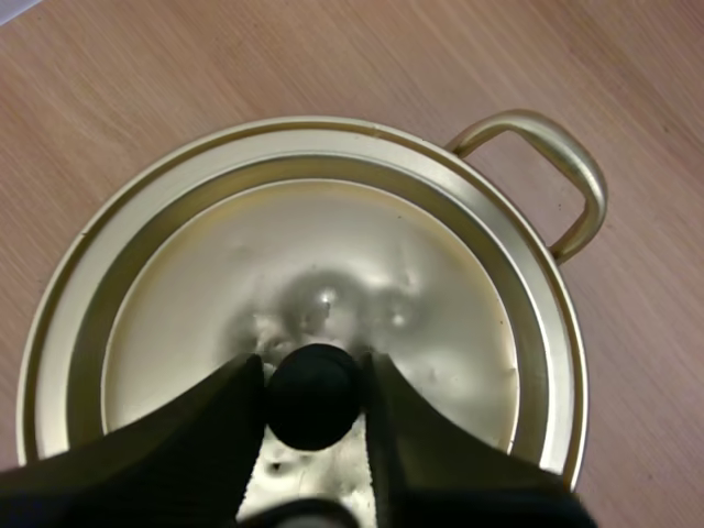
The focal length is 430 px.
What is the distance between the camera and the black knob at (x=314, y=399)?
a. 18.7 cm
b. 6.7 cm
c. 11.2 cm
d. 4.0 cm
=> c.
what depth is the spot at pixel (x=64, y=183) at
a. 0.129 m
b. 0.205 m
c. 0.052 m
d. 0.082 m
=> b.
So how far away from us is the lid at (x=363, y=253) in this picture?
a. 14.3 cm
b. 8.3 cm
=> a.
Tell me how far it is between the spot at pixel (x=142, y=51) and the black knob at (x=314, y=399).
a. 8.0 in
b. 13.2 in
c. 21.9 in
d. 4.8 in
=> a.
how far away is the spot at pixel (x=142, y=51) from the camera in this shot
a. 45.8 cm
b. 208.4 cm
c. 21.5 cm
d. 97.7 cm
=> c.
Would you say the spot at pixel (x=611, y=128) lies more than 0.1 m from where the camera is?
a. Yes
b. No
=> a.
